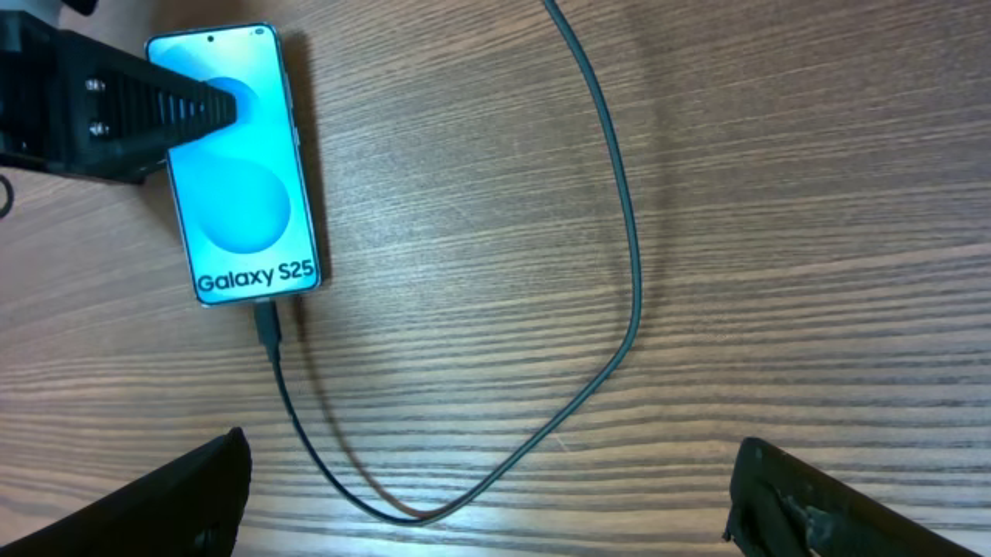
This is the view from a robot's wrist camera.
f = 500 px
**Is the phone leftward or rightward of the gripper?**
left

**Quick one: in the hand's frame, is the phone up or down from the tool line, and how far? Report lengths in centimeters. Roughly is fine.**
1 up

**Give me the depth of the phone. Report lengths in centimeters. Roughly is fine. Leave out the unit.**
27

